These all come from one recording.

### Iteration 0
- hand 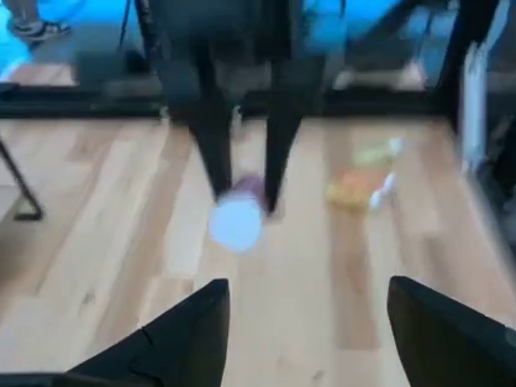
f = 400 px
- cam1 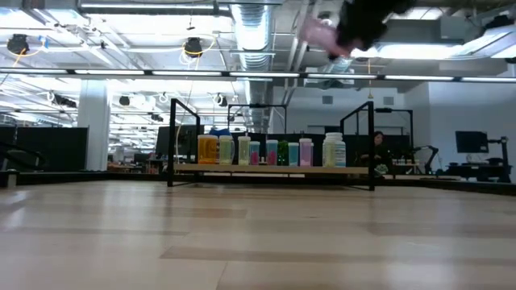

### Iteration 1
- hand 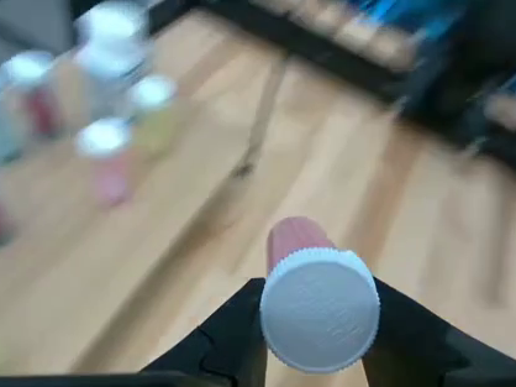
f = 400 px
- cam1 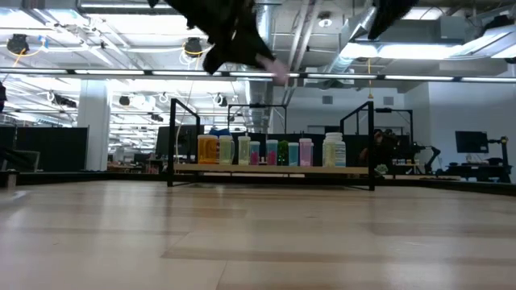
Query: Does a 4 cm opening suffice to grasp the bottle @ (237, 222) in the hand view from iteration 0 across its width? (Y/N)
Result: Y.
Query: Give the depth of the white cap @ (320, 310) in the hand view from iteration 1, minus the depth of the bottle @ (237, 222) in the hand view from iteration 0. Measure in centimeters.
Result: -12.0
